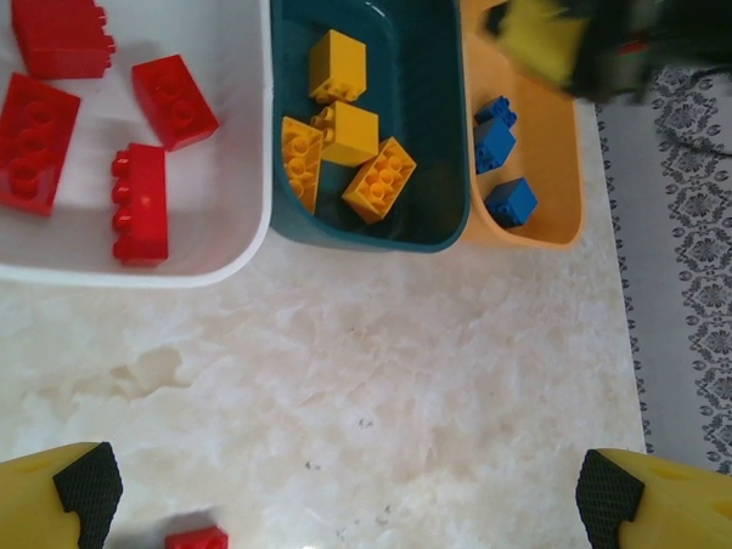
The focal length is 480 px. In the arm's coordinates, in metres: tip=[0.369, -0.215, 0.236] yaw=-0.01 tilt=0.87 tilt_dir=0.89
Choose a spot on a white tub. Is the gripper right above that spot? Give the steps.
White tub: pixel (225, 243)
Going straight down, the gripper lands at: (115, 411)
Offset right in the picture: about 0.044 m
Offset up in the picture: about 0.097 m
Picture right, in the arm's axes = (cos(yaw), sin(yaw)) = (cos(-0.01), sin(-0.01)) = (1.000, -0.010)
Picture up, in the arm's axes = (-sin(yaw), cos(yaw)) = (0.010, 1.000)
Move = offset right * picture right + offset up * picture up = 0.044 * (1.000, -0.010) + 0.097 * (0.010, 1.000) = (0.045, 0.097) m
Goal = tip + move = (0.369, -0.215) + (0.045, 0.097) = (0.414, -0.118) m
Distance to move = sqrt(0.045^2 + 0.097^2) = 0.107 m
Lined up (within 0.02 m)? 0.107 >= 0.02, so no
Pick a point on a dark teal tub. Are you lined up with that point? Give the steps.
Dark teal tub: pixel (427, 109)
Going straight down, the gripper lands at: (115, 411)
Offset right in the picture: about 0.205 m
Offset up in the picture: about 0.239 m
Picture right, in the arm's axes = (cos(yaw), sin(yaw)) = (cos(-0.01), sin(-0.01)) = (1.000, -0.010)
Picture up, in the arm's axes = (-sin(yaw), cos(yaw)) = (0.010, 1.000)
Move = offset right * picture right + offset up * picture up = 0.205 * (1.000, -0.010) + 0.239 * (0.010, 1.000) = (0.207, 0.237) m
Goal = tip + move = (0.369, -0.215) + (0.207, 0.237) = (0.576, 0.022) m
Distance to move = sqrt(0.207^2 + 0.237^2) = 0.315 m
Lined up (within 0.02 m)? 0.315 >= 0.02, so no
